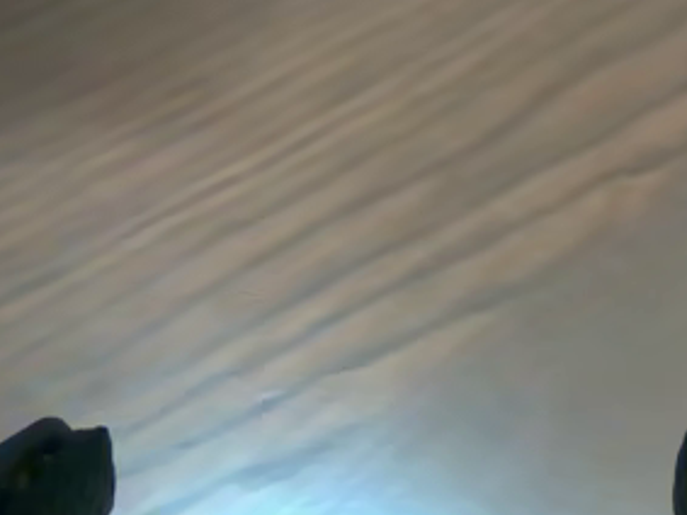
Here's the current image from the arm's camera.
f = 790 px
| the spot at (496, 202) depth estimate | 278 millimetres |
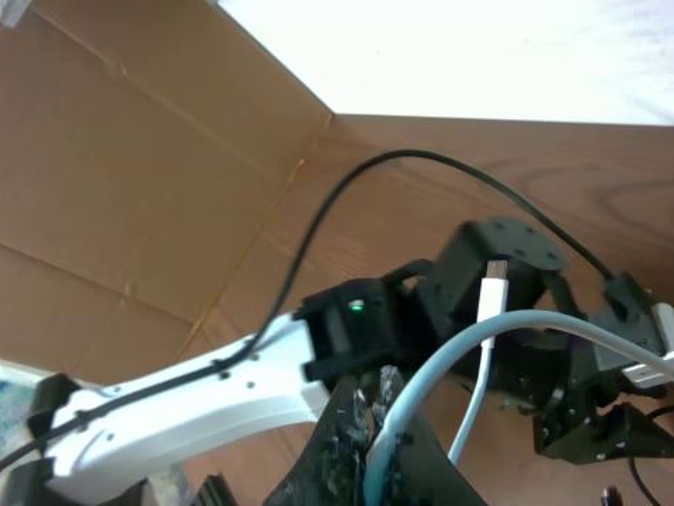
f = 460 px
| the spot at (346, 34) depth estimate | 745 millimetres |
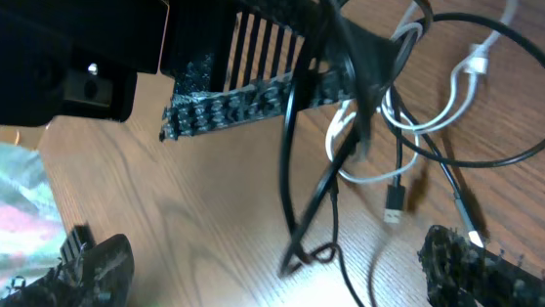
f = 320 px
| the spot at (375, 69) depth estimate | 101 millimetres |
